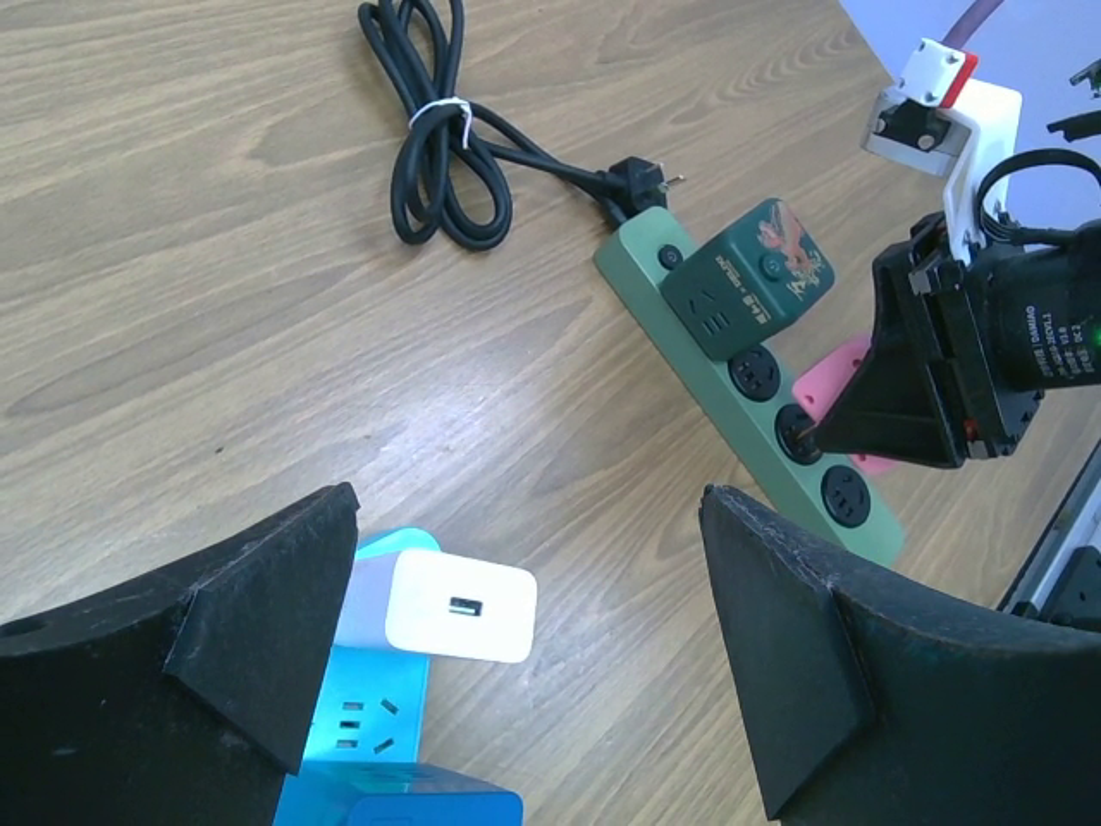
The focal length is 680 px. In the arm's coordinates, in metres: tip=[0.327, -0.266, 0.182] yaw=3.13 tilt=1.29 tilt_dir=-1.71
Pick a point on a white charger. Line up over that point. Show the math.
White charger: at (422, 601)
Spot straight below the gripper: (441, 555)
Gap right in the image: about -0.005 m
Gap up in the image: about -0.014 m
Image right, in the arm's axes = (cos(yaw), sin(yaw)) = (cos(3.13), sin(3.13)) = (-1.000, 0.012)
Image up, in the arm's axes = (-sin(yaw), cos(yaw)) = (-0.012, -1.000)
Move = gap right * image right + gap up * image up = -0.005 * (-1.000, 0.012) + (-0.014) * (-0.012, -1.000) = (0.005, 0.014) m
Target = tip + move = (0.327, -0.266) + (0.005, 0.014) = (0.332, -0.252) m
Distance to move = sqrt(0.005^2 + 0.014^2) = 0.015 m
Already lined up (within 0.02 m)? 0.015 < 0.02, so yes
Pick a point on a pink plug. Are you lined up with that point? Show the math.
Pink plug: at (819, 386)
Spot straight below the gripper: (441, 555)
Gap right in the image: about 0.199 m
Gap up in the image: about 0.103 m
Image right, in the arm's axes = (cos(yaw), sin(yaw)) = (cos(3.13), sin(3.13)) = (-1.000, 0.012)
Image up, in the arm's axes = (-sin(yaw), cos(yaw)) = (-0.012, -1.000)
Move = gap right * image right + gap up * image up = 0.199 * (-1.000, 0.012) + 0.103 * (-0.012, -1.000) = (-0.200, -0.101) m
Target = tip + move = (0.327, -0.266) + (-0.200, -0.101) = (0.127, -0.367) m
Distance to move = sqrt((-0.200)^2 + (-0.101)^2) = 0.224 m
Lined up (within 0.02 m)? 0.224 >= 0.02, so no
